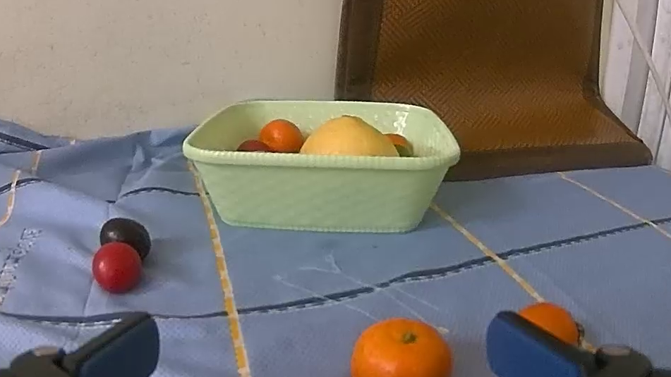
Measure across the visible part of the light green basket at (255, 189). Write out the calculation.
Real size ≈ 15.0 cm
Edge pixels: (193, 163), (448, 169)
Apparent size = √((448 - 193)² + (169 - 163)²) = 255 px
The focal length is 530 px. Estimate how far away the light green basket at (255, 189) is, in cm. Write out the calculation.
Distance from the camera = focal length · real size / apparent size = 530 · 15.0 / 255 = 31.2 cm
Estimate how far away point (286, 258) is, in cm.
28.9
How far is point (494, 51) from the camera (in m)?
0.547
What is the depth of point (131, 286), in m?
0.250
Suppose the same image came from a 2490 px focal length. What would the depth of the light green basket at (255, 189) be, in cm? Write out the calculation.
Distance from the camera = focal length · real size / apparent size = 2490 · 15.0 / 255 = 146.5 cm
